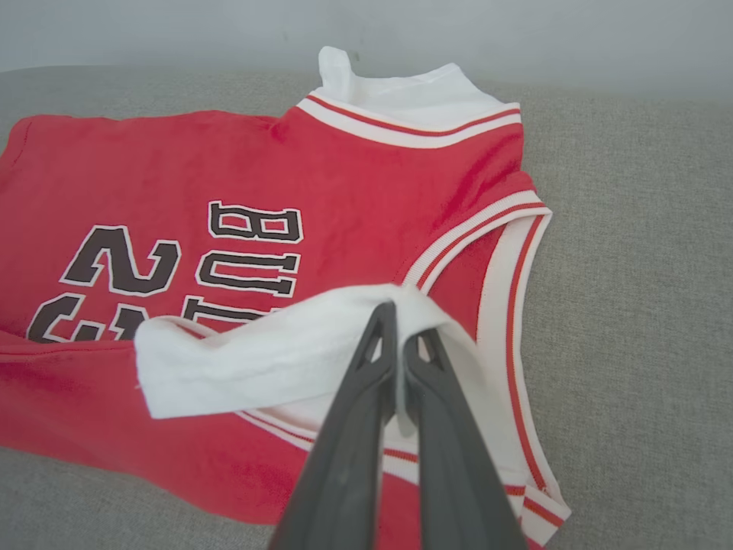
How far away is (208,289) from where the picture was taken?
219mm

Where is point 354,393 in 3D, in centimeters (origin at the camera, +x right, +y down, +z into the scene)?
(-0.2, 2.2, 7.1)

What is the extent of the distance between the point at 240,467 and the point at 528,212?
0.183 meters

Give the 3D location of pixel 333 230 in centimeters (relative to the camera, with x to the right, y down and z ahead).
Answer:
(-1.8, -2.6, 22.1)

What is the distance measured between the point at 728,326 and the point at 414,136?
196 millimetres

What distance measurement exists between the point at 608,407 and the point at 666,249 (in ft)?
0.300

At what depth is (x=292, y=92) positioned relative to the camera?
308mm

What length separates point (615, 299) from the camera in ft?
0.561

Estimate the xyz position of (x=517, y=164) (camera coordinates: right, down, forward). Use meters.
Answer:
(0.087, -0.064, 0.210)

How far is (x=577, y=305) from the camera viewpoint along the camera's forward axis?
17.4cm

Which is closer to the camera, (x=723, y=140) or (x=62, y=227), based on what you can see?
(x=723, y=140)

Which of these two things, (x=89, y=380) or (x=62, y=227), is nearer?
(x=89, y=380)

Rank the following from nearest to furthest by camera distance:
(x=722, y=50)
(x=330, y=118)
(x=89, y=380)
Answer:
(x=89, y=380)
(x=330, y=118)
(x=722, y=50)

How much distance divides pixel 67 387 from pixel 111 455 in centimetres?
4.0

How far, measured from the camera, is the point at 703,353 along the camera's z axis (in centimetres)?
15.2

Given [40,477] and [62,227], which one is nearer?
[40,477]

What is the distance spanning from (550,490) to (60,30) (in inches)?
32.87

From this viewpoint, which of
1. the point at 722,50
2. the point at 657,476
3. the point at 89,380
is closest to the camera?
the point at 657,476

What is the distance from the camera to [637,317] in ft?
0.542

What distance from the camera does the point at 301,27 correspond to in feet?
1.488

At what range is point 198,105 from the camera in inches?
12.53

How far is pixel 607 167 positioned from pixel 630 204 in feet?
0.097

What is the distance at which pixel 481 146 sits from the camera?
0.708 ft
